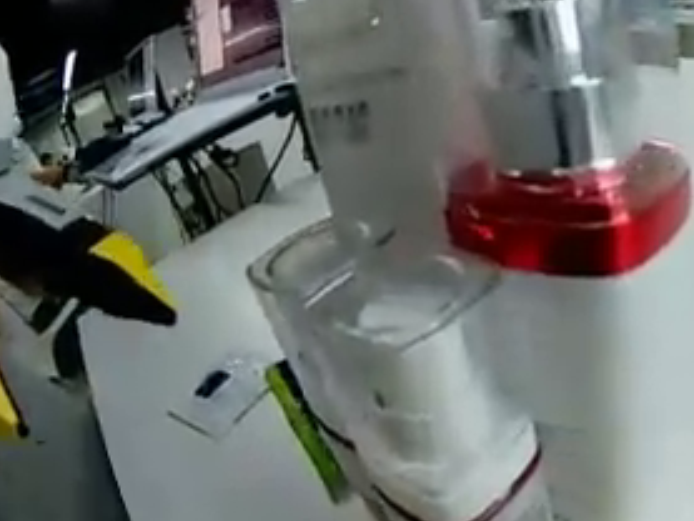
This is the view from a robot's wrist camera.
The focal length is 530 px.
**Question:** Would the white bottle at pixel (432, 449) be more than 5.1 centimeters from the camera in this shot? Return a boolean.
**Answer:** true

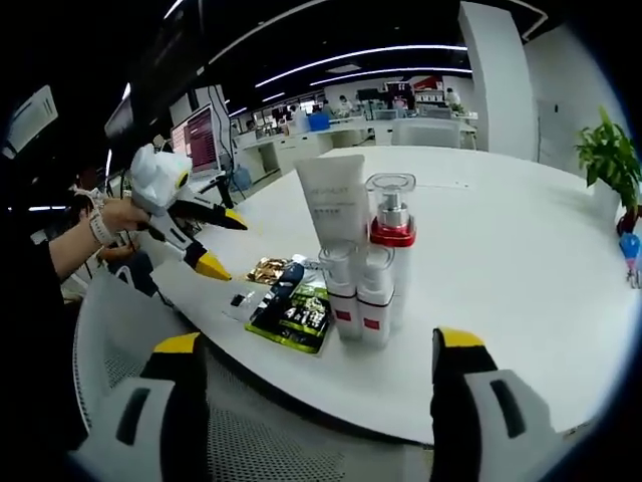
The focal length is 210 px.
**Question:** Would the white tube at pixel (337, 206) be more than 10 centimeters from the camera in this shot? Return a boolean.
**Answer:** true

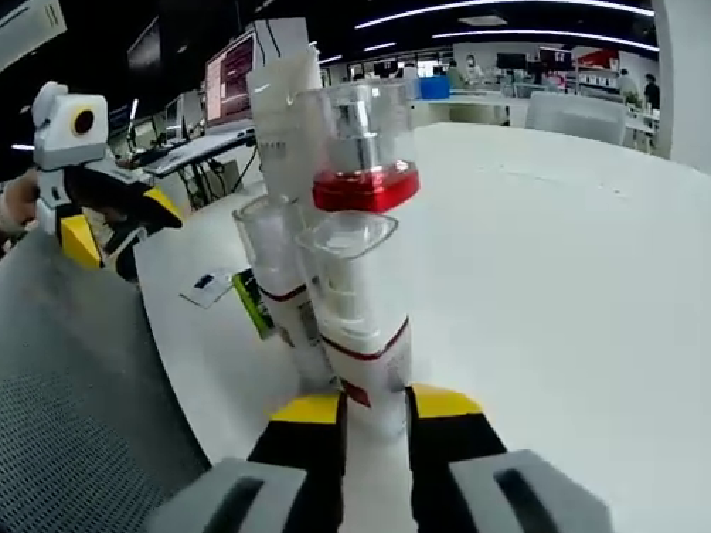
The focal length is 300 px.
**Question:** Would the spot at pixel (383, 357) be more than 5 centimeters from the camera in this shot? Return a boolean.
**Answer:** true

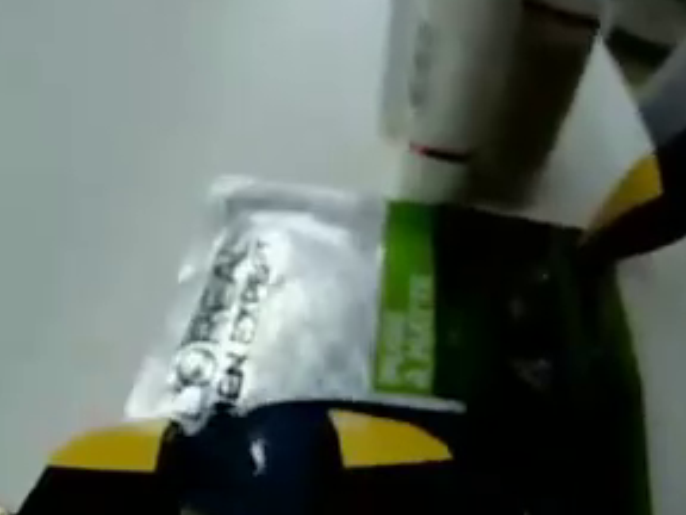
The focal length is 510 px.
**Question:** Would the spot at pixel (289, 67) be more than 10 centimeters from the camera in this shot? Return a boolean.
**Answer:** true

